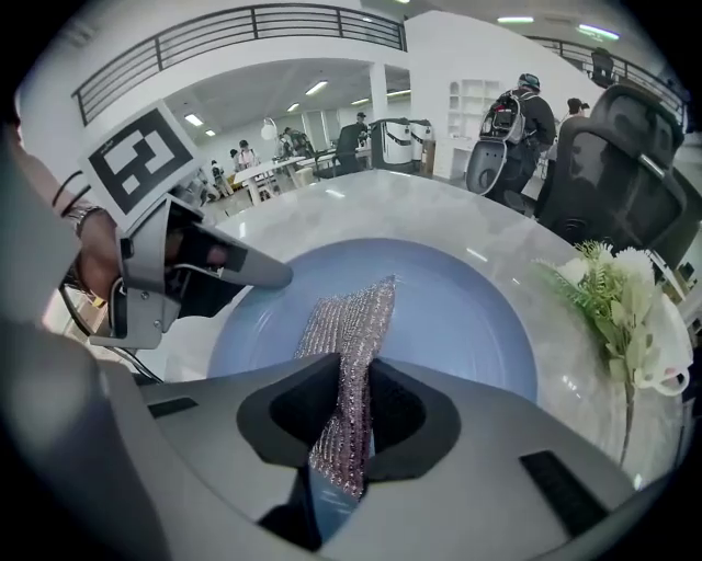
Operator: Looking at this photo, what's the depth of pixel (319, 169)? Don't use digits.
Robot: seven feet
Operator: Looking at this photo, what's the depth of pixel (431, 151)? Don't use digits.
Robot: eight feet
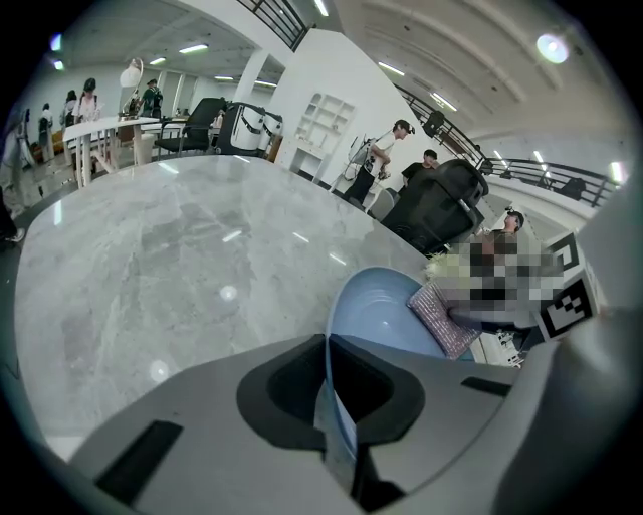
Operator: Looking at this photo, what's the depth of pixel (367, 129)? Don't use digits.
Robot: eight feet
